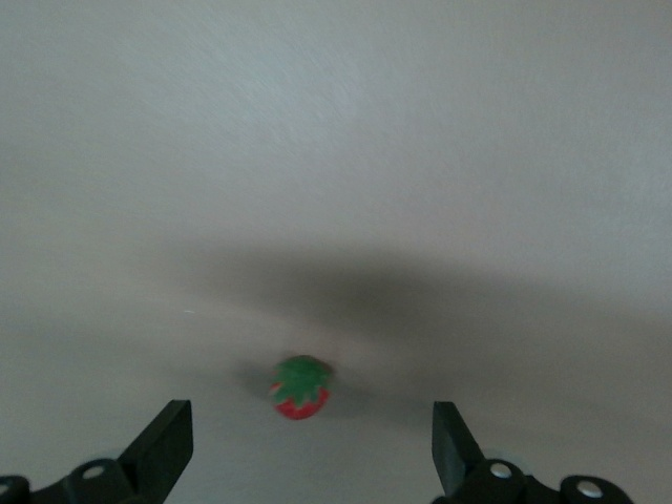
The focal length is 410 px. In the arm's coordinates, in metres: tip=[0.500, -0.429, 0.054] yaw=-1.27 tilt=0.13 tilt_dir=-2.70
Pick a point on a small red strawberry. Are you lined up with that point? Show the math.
Small red strawberry: pixel (300, 386)
Where the gripper would land: (318, 347)
Offset right in the picture: about -0.008 m
Offset up in the picture: about -0.010 m
Picture right, in the arm's axes = (cos(yaw), sin(yaw)) = (cos(-1.27), sin(-1.27)) = (0.296, -0.955)
Picture up, in the arm's axes = (-sin(yaw), cos(yaw)) = (0.955, 0.296)
Move = offset right * picture right + offset up * picture up = -0.008 * (0.296, -0.955) + (-0.010) * (0.955, 0.296) = (-0.012, 0.005) m
New position = tip + move = (0.500, -0.429) + (-0.012, 0.005) = (0.488, -0.424) m
Length of the move = sqrt((-0.012)^2 + 0.005^2) = 0.013 m
Lined up (within 0.02 m)? 0.013 < 0.02, so yes
